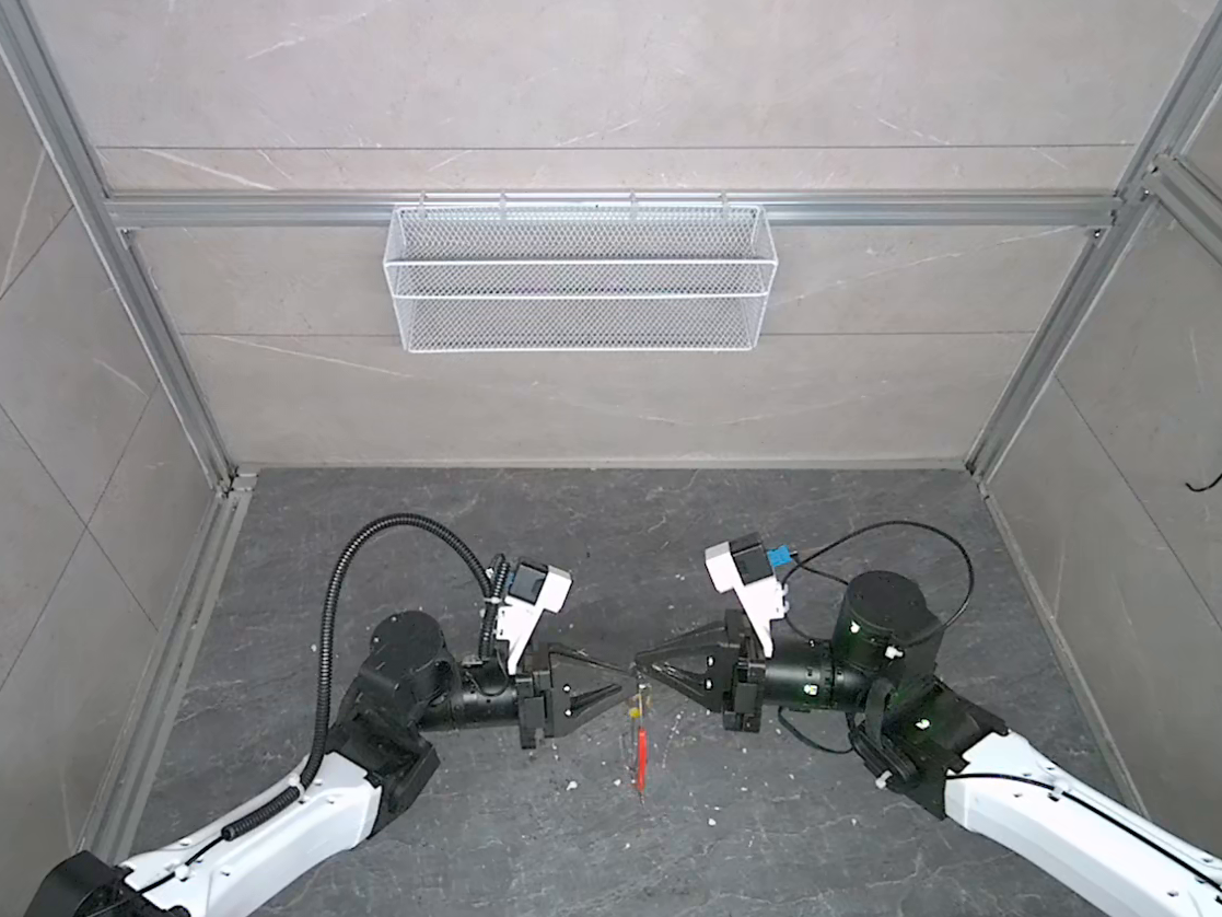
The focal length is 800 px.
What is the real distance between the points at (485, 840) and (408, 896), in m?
0.095
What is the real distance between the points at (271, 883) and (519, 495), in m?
0.754
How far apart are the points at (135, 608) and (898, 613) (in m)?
0.935
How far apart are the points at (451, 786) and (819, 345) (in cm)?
75.7
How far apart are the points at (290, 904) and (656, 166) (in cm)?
89.8
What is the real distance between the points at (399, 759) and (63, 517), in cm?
56.2
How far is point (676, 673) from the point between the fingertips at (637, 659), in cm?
3.5
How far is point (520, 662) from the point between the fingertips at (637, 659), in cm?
10.0
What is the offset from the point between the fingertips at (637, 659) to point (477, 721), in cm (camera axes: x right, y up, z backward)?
-13.3, -5.0, 1.4
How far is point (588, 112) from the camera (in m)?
0.863
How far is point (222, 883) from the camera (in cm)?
46.8
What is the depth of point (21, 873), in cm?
43.6
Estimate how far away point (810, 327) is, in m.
1.075
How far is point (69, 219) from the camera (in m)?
0.898
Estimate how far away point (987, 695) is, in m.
0.983
